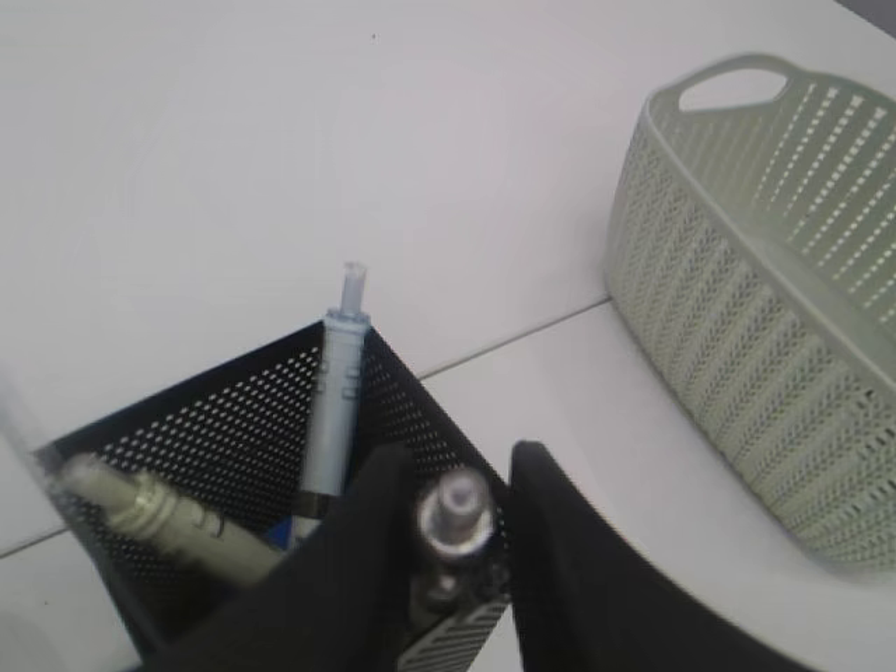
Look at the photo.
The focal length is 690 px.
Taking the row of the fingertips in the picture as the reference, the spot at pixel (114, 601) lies below it.
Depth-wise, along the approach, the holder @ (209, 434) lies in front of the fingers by 3.5 centimeters.
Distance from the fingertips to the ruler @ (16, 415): 19.7 centimeters.
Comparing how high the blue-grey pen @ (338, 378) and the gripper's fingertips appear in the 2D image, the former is higher.
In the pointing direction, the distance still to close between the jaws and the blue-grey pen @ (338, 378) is 3.6 centimeters.
